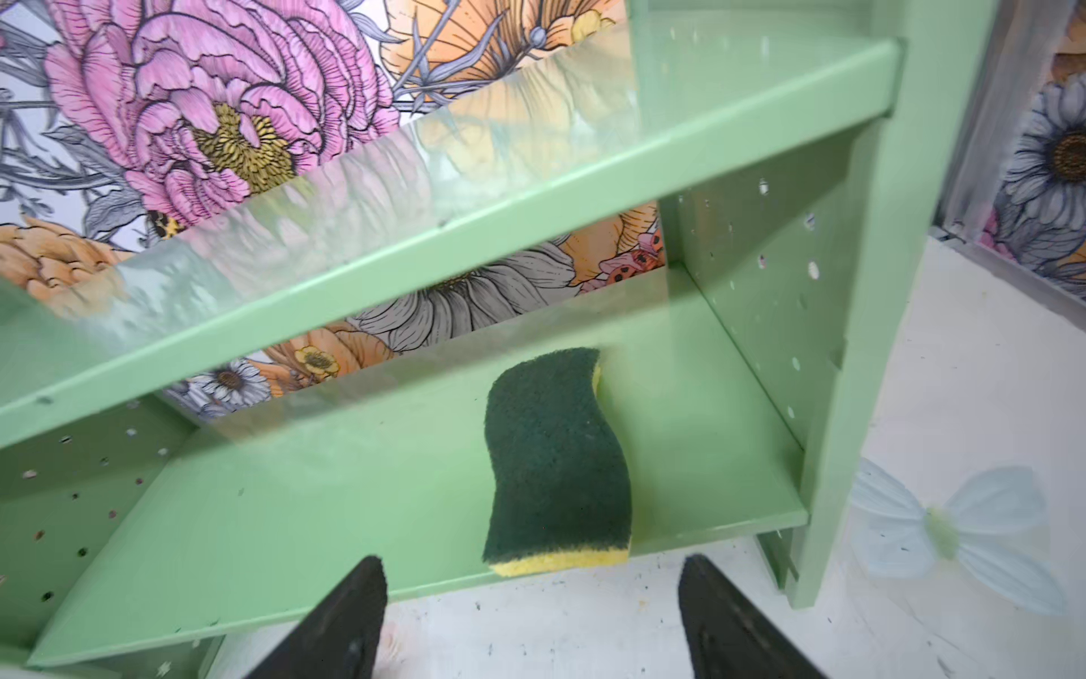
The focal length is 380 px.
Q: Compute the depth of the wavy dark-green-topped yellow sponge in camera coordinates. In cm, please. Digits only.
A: 16.5
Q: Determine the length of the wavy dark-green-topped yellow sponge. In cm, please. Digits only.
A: 11.1
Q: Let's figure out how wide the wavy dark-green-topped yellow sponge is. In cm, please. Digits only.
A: 6.7
